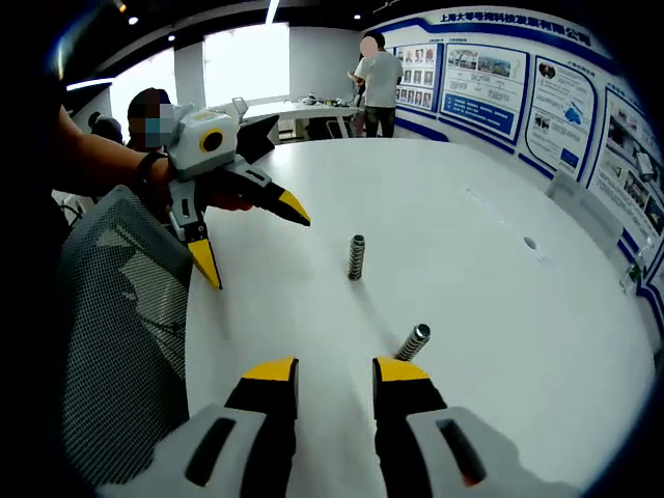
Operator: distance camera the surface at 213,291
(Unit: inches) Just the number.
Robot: 9.3
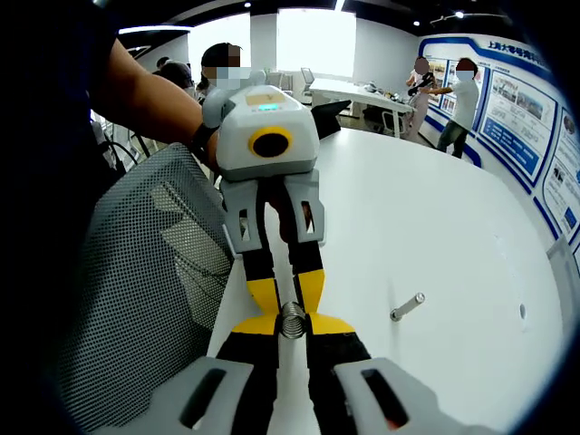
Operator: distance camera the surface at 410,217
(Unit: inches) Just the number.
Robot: 12.3
